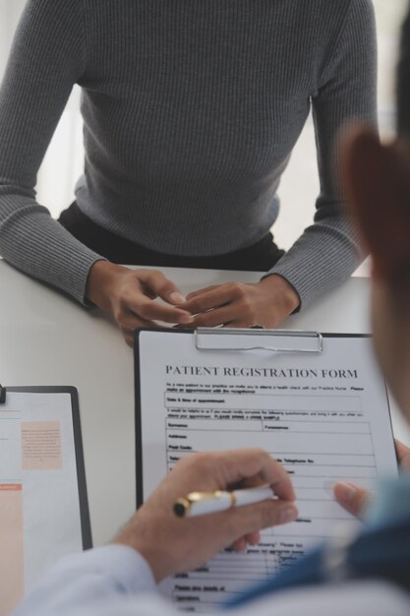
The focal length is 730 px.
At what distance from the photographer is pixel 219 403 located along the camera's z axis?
71cm

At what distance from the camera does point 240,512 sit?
23.2 inches

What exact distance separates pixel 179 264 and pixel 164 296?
1.04 ft

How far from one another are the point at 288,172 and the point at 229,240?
1360mm

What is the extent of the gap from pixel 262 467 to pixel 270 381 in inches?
5.9

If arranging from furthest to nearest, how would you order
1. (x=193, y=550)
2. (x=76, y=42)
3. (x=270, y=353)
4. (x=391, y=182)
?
(x=76, y=42) > (x=270, y=353) > (x=193, y=550) > (x=391, y=182)

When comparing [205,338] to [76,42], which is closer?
[205,338]

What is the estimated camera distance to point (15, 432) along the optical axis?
0.70m

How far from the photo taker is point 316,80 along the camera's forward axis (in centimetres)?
106

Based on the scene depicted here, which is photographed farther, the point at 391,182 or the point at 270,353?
the point at 270,353

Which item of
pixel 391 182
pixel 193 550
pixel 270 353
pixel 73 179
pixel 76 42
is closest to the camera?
pixel 391 182

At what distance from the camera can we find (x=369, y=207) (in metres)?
0.39

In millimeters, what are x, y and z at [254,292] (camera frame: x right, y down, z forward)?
(61, -19, 911)

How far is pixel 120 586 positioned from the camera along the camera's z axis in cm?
49

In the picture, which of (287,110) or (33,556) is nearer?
(33,556)

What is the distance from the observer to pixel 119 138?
105 centimetres

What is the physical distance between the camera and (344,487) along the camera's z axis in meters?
0.64

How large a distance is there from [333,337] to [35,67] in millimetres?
529

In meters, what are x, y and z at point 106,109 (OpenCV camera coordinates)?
(-0.14, -0.28, 1.05)

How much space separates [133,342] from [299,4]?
0.55 metres

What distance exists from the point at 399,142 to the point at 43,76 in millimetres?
688

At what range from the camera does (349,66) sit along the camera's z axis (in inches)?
41.2

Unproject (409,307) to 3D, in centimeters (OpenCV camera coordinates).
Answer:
(11, 0, 40)
